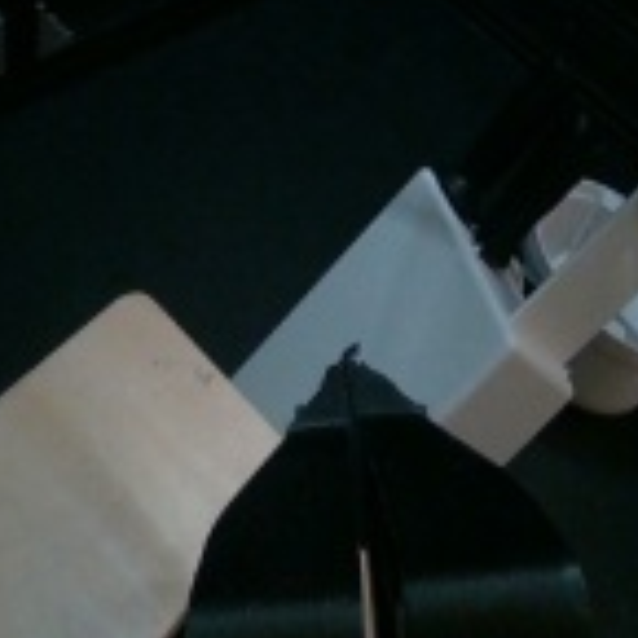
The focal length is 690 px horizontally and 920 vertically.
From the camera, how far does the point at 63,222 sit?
1.254ft

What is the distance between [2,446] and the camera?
0.187 meters

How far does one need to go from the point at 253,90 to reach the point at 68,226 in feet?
0.545

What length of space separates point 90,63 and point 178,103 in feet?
0.190

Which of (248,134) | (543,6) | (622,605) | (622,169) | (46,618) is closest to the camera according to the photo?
(46,618)

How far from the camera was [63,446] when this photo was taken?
0.631ft

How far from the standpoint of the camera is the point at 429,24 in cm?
62.3

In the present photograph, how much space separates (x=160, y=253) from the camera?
1.283 ft

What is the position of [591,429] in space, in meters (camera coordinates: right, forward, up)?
(0.171, 0.429, -0.052)

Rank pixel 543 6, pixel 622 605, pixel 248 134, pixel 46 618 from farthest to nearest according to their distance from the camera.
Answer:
pixel 543 6
pixel 248 134
pixel 622 605
pixel 46 618

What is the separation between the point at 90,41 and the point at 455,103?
0.291m

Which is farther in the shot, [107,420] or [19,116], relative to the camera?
[19,116]

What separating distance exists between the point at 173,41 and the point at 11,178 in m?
0.155

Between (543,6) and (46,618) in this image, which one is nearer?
(46,618)

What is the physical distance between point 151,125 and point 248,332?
0.444 ft

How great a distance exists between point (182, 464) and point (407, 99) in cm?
39.9

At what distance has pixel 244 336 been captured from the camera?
380mm

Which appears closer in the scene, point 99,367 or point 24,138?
point 99,367

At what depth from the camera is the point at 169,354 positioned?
0.717 ft

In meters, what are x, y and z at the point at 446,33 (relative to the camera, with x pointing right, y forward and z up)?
(0.117, 0.626, 0.198)

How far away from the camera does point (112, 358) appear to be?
0.211m

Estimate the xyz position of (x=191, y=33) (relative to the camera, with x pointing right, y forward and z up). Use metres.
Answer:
(-0.094, 0.505, 0.158)

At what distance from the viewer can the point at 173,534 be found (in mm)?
189
